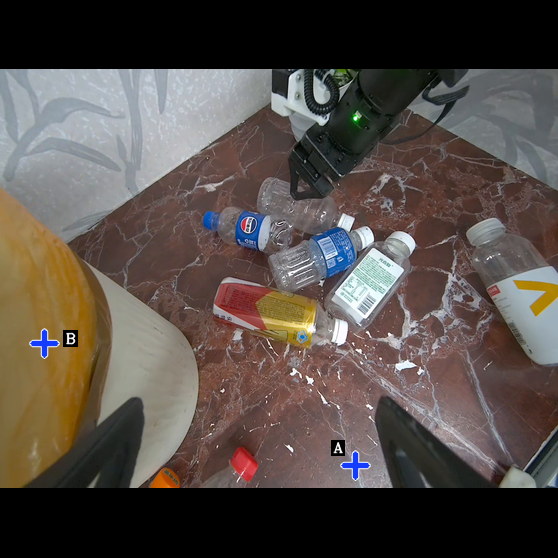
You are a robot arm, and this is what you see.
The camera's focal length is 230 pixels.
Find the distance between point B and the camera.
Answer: 0.101 meters
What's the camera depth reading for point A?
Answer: 0.304 meters
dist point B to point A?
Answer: 0.345 meters
